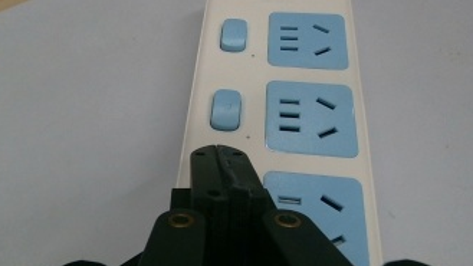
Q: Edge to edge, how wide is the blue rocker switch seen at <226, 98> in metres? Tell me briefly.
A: 0.011 metres or so.
